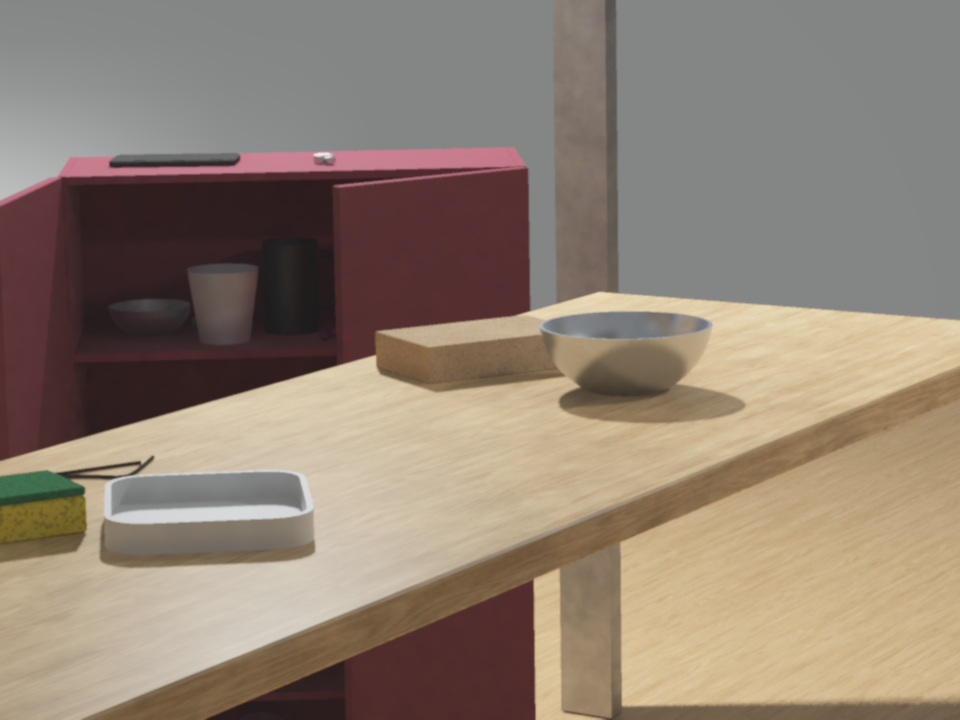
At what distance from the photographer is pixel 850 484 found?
19.071 feet

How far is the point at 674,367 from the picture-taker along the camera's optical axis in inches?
102.28

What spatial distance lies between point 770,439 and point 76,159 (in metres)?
1.550

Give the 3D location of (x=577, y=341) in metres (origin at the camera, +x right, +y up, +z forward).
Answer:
(0.082, 0.016, 2.586)

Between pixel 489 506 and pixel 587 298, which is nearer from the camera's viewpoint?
pixel 489 506

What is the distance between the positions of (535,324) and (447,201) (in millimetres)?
769

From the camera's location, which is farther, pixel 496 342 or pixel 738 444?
pixel 496 342

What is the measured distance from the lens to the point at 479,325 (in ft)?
9.167

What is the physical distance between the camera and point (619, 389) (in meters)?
2.607

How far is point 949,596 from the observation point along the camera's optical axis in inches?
196.10

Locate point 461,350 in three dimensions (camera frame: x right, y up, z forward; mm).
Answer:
(-16, 8, 2702)

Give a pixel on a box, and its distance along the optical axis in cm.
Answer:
(464, 350), 270.4 cm

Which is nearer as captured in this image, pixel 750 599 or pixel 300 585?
pixel 300 585

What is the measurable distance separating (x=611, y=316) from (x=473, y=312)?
2.896ft

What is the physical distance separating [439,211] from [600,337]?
0.857 m

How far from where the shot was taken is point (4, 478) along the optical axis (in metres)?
2.179

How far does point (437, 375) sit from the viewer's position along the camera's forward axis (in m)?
2.694

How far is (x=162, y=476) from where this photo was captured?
2.235 m

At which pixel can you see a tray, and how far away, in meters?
(208, 512), 2.198 meters
